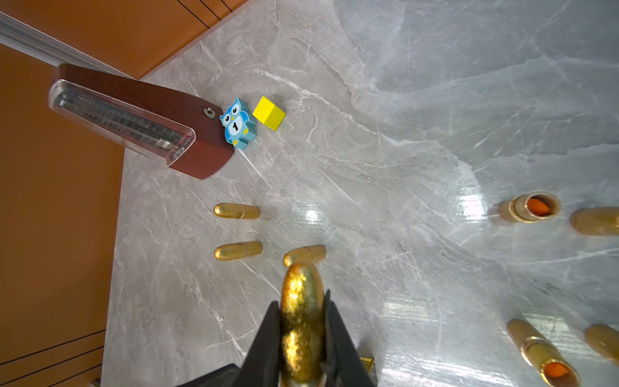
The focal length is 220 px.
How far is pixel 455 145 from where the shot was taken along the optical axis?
0.698 ft

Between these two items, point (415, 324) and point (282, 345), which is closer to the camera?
point (282, 345)

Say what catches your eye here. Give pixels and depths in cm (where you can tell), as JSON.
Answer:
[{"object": "lipstick", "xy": [302, 334], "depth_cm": 8.0}, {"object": "loose cap", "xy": [595, 221]}]

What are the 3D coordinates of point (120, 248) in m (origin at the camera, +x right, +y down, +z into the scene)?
(-0.447, 0.136, 0.531)

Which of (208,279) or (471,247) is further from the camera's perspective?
(208,279)

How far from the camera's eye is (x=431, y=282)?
209mm

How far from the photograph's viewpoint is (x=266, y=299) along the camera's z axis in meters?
0.300

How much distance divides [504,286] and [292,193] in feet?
0.757

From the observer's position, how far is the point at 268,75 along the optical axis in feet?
1.161

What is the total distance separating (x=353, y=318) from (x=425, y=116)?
0.218 meters

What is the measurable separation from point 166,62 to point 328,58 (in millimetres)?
457

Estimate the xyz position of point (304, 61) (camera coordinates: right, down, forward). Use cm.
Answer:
(0.3, -17.5, 31.9)

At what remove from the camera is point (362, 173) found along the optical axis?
0.255 metres

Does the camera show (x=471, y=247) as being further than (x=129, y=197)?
No

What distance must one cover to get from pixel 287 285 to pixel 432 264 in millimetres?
182

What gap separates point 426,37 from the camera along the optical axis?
0.239 metres

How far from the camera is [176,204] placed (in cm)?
43.6

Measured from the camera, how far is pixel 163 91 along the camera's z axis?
318mm
